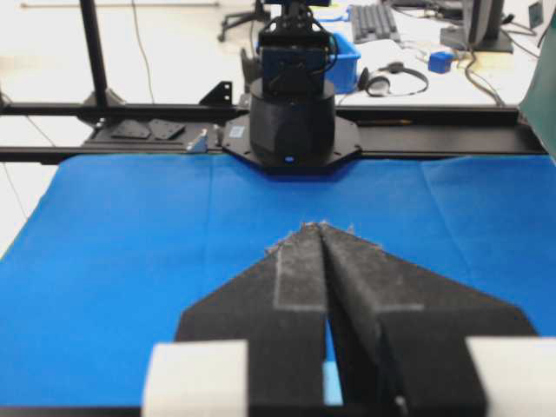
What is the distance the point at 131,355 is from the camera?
0.487 meters

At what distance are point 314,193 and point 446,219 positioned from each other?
6.30 inches

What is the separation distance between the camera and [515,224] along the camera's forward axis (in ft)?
2.114

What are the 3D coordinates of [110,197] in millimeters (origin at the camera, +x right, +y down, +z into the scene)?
(-204, -24, 702)

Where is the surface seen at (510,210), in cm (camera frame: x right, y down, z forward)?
(27.8, -0.7, 66.6)

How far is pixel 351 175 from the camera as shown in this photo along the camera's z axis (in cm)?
74.0

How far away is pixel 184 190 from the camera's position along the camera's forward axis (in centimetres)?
71.3

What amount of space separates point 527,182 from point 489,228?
5.17 inches

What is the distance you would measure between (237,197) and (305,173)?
98mm

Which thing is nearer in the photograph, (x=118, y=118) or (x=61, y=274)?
(x=61, y=274)

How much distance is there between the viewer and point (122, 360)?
482 millimetres

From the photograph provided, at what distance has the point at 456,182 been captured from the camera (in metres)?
0.720

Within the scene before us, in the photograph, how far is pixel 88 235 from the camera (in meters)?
0.636

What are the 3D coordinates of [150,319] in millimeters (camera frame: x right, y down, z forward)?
(-115, 95, 525)

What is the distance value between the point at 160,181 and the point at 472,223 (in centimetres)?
38.9

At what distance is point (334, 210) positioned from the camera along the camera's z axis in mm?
671

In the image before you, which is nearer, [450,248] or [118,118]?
[450,248]

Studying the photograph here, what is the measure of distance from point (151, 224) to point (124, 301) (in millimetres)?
130

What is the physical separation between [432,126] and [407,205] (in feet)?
0.744

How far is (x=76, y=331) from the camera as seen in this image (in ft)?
1.681
